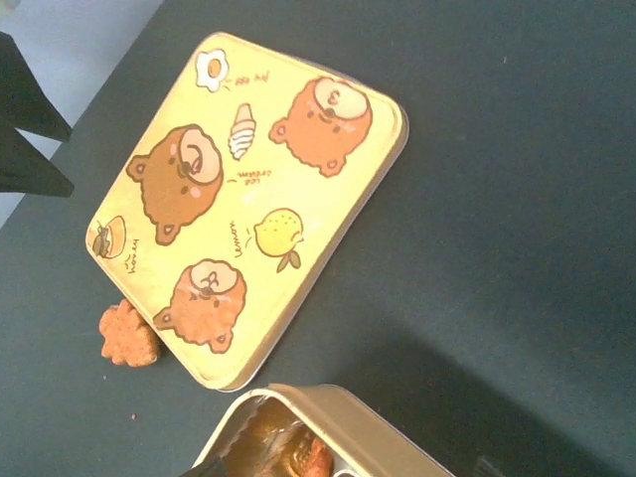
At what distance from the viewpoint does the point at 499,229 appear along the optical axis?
0.194 metres

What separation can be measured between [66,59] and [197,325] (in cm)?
33.4

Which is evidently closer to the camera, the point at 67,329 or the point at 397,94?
the point at 397,94

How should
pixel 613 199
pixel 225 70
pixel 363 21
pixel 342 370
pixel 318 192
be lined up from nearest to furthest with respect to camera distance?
pixel 613 199 < pixel 342 370 < pixel 318 192 < pixel 363 21 < pixel 225 70

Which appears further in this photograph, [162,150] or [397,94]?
[162,150]

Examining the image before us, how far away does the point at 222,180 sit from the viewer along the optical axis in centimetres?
27.6

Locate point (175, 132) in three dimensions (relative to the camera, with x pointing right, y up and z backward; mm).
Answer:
(-101, 75, -311)

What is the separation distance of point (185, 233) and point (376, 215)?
12.6 centimetres

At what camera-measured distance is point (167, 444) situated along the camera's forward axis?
248 millimetres

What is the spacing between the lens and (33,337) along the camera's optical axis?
1.101ft

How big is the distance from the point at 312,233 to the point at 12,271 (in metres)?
0.295

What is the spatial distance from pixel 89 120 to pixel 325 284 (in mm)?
290

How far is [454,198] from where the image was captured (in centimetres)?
20.8

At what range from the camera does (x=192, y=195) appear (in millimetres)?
285

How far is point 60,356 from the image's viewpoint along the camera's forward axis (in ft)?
1.032

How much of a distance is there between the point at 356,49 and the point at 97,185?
230mm

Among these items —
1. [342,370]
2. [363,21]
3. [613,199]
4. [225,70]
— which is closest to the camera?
[613,199]

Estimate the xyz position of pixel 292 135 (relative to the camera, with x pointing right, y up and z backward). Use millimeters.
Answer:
(-15, 61, -258)

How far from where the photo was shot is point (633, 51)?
187mm

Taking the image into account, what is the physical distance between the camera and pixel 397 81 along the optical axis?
244 mm

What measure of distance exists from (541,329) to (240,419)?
12.8 cm

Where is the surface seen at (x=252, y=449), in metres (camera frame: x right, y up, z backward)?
(-0.027, -0.089, -0.183)

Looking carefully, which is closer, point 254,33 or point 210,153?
point 210,153
